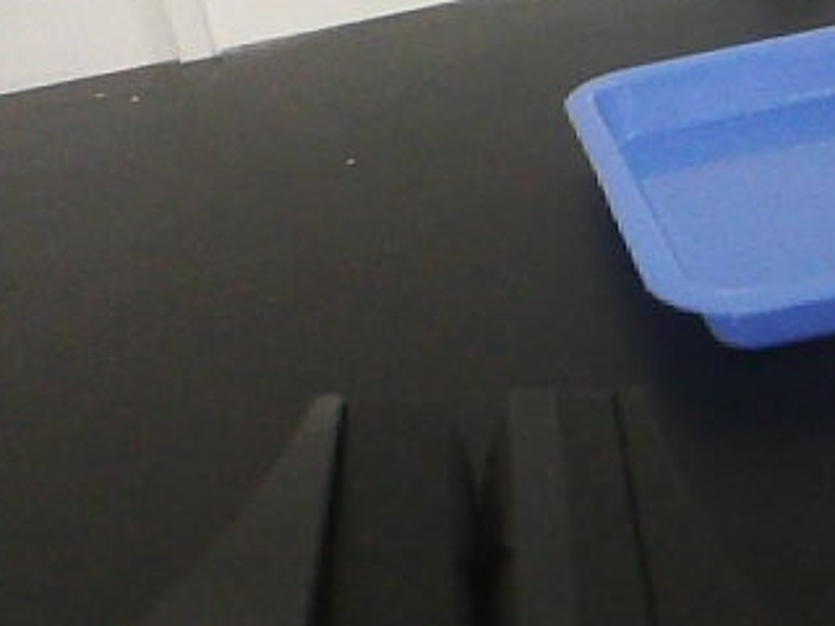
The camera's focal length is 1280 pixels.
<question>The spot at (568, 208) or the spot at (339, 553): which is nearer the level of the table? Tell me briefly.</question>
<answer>It's the spot at (568, 208).</answer>
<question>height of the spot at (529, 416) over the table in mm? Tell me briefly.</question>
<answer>Its height is 188 mm.</answer>
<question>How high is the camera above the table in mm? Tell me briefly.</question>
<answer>It's 248 mm up.</answer>
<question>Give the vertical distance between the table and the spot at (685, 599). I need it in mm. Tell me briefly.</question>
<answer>It's 187 mm up.</answer>
